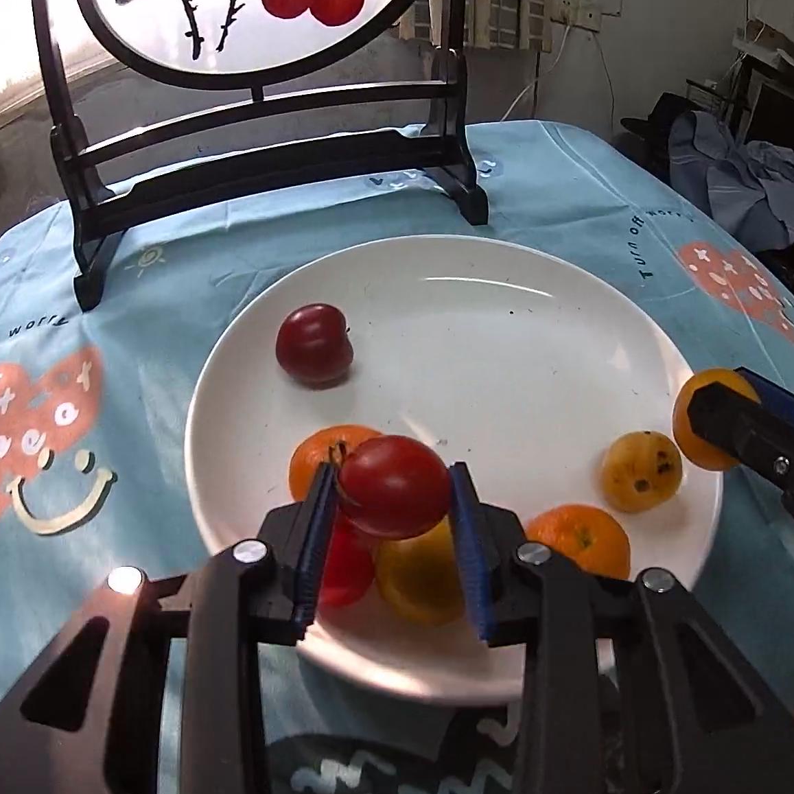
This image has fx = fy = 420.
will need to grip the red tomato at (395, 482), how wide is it 3.0 cm.
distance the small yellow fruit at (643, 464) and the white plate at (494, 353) 10.9 cm.
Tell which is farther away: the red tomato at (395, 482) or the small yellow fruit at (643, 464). The small yellow fruit.
